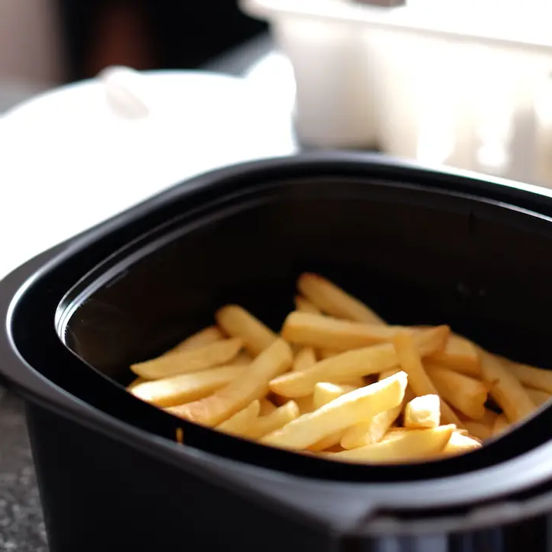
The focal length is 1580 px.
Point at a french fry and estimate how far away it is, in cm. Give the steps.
Position in the image: (353, 333)
Opposite edges: (282, 329), (448, 338)
Span in pixels = √((448 − 282)² + (338 − 329)²) = 166 px
True span ≈ 6.0 cm
Depth = focal length × true span ÷ span in pixels = 1580 × 6.0 ÷ 166 = 57.1 cm
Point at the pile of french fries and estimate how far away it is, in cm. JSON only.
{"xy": [342, 384], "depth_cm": 54.9}
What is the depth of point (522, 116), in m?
0.71
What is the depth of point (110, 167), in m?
0.71
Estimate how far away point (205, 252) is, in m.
0.58
